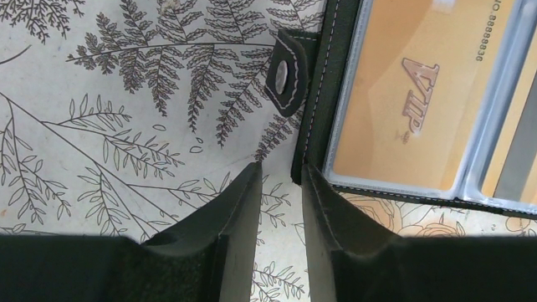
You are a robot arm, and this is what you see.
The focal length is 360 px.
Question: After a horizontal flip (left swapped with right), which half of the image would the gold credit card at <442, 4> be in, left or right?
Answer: left

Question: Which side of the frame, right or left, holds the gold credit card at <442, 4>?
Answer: right

